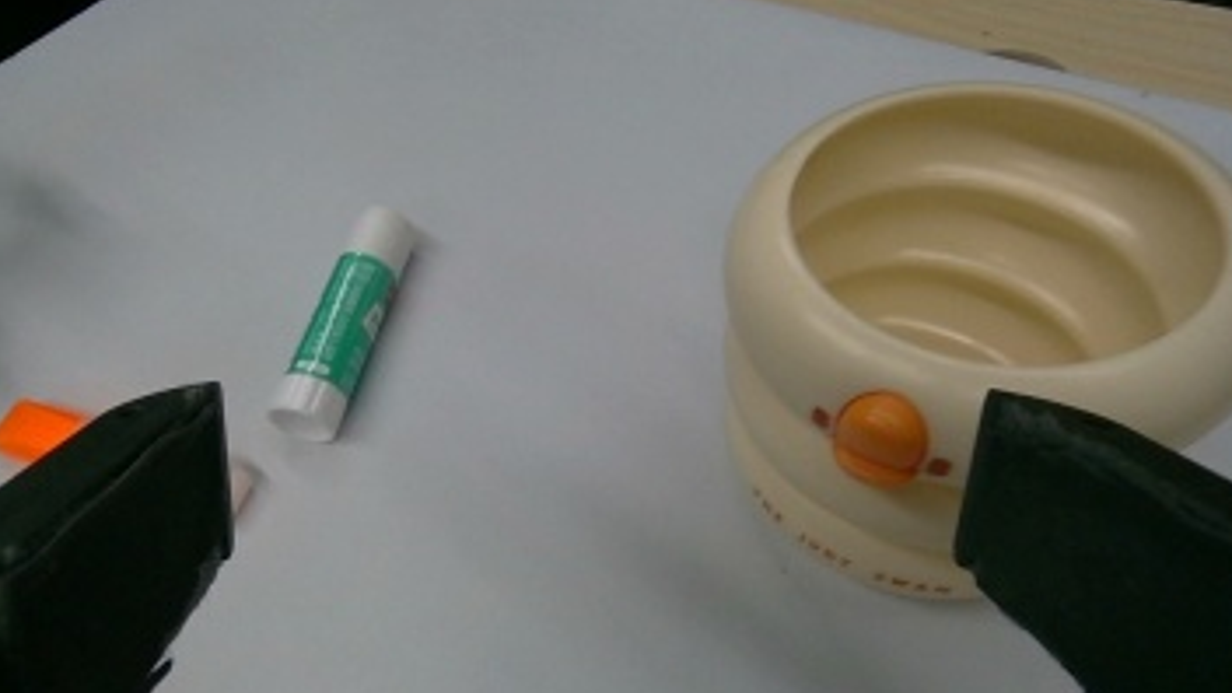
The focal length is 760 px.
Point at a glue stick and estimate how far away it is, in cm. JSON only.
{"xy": [344, 320], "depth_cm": 28.0}
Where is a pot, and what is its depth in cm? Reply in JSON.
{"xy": [981, 313], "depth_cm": 20.0}
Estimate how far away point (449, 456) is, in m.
0.26
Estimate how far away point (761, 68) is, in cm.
34.4
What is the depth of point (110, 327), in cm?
34.2
